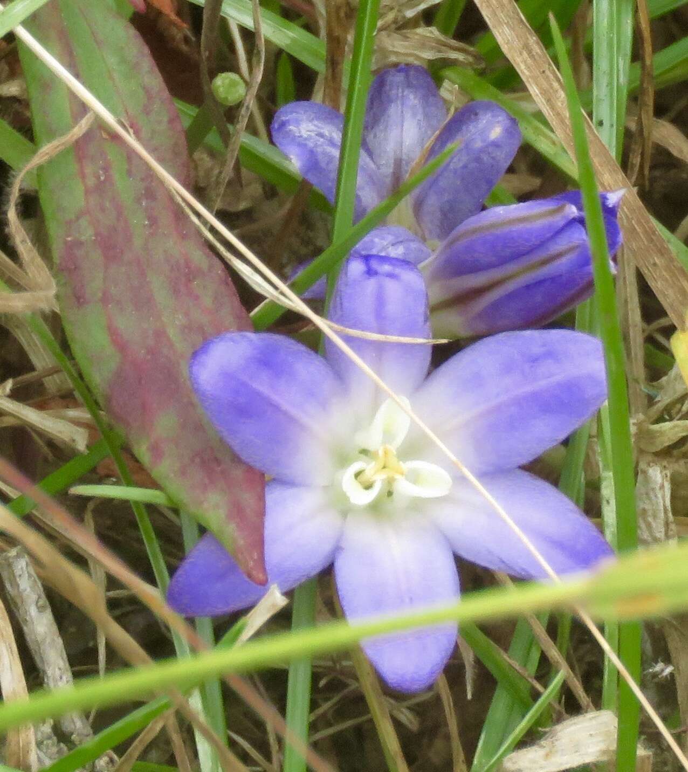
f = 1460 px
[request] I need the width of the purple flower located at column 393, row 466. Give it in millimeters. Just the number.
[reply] 38
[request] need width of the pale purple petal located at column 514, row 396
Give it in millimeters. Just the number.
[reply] 11
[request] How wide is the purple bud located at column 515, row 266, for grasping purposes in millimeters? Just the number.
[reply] 11
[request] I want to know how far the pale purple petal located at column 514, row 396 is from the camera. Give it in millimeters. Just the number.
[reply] 123
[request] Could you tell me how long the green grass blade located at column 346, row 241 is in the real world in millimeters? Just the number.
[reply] 23
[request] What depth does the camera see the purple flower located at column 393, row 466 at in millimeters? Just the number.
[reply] 123
